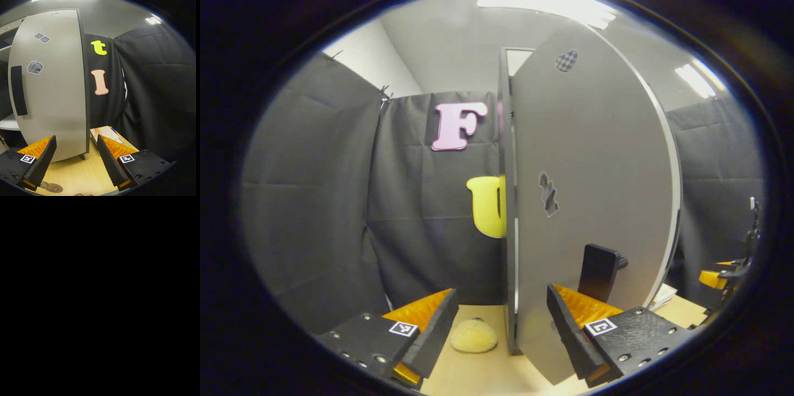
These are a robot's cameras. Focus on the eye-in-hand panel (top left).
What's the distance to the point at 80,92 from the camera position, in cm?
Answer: Maybe 28.8 cm.
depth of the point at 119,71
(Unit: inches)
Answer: Estimated at 39.4 in.
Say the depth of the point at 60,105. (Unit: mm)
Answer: 252 mm.
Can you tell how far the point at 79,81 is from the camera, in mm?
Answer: It's roughly 279 mm from the lens.
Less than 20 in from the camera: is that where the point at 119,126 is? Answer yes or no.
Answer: No.
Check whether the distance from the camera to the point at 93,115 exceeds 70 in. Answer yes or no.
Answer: No.
